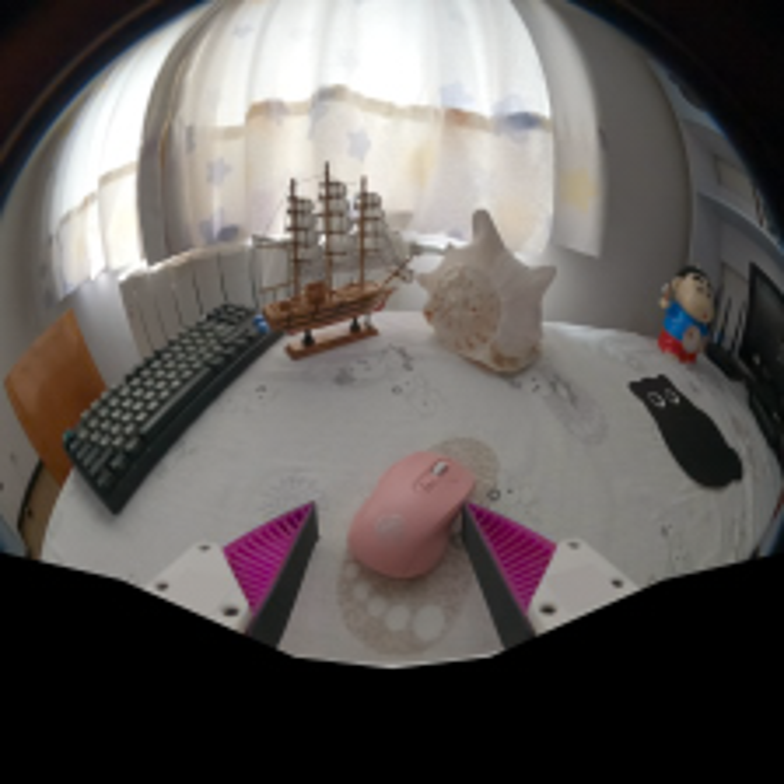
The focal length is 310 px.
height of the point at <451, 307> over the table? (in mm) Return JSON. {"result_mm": 59}
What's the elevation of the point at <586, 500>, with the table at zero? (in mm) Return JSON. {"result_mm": 0}
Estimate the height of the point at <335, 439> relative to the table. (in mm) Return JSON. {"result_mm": 0}
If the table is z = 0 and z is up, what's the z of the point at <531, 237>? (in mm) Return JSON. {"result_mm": 146}
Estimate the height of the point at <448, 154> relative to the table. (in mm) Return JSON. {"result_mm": 298}
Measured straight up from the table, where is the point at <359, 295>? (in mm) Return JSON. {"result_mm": 67}
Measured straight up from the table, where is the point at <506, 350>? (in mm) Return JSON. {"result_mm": 25}
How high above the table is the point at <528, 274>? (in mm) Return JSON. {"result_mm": 120}
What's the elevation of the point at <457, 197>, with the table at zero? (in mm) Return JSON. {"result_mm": 204}
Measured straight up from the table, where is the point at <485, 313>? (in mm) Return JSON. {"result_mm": 63}
